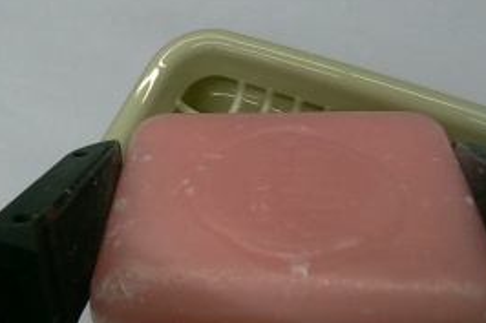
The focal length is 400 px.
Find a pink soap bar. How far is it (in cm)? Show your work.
Pixel: (296, 243)
Edges: (107, 236), (485, 231)
Size in the image = sqrt((485 - 107)^2 + (236 - 231)^2) = 378 px
Physical size ≈ 6.8 cm
Depth = focal length * physical size / size in the image = 400 * 6.8 / 378 = 7.2 cm
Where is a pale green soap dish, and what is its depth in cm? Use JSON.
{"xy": [220, 70], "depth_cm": 13.0}
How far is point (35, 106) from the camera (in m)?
0.16
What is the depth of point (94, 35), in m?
0.17
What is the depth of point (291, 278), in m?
0.06
